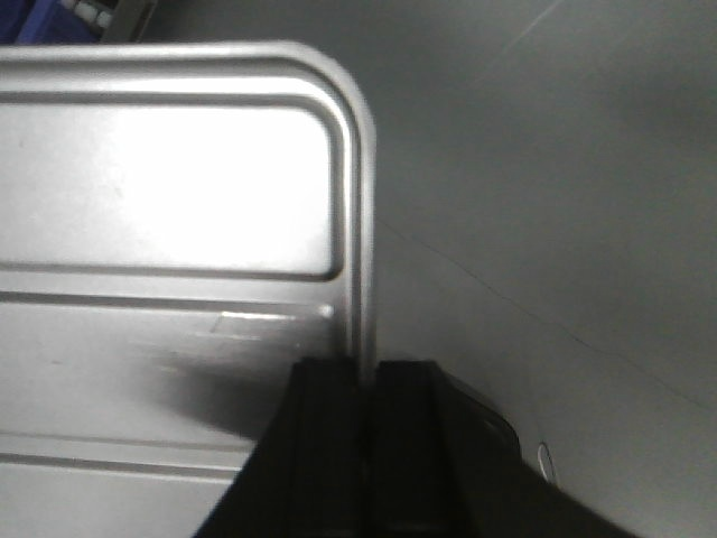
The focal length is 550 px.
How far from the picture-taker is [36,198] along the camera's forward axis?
0.116 metres

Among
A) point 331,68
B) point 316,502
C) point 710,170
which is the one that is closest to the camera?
point 316,502

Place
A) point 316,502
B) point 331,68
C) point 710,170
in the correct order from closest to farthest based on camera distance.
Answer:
point 316,502, point 331,68, point 710,170

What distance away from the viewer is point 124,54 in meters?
0.101

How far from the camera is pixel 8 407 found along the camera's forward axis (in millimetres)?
133

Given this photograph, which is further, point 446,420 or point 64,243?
point 64,243

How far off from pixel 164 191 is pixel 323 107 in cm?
3.7

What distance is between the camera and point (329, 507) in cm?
7.1

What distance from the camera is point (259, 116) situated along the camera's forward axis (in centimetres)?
10.6

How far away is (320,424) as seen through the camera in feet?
0.288

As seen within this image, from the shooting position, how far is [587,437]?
955 mm

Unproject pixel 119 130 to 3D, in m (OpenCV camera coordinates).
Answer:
(-0.047, -0.024, 0.110)

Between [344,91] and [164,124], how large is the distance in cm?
3.6

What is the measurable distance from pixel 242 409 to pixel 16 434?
0.194 ft

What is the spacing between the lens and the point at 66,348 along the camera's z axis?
124 millimetres

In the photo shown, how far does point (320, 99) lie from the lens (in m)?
0.103

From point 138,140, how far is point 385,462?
0.251 ft

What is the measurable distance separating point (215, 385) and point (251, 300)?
20 millimetres

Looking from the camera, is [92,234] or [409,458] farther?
[92,234]

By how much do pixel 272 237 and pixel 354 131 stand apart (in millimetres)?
27

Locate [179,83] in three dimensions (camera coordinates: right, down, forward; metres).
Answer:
(-0.033, -0.031, 0.104)

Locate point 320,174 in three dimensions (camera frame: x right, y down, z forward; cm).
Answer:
(-0.7, -1.5, 10.9)
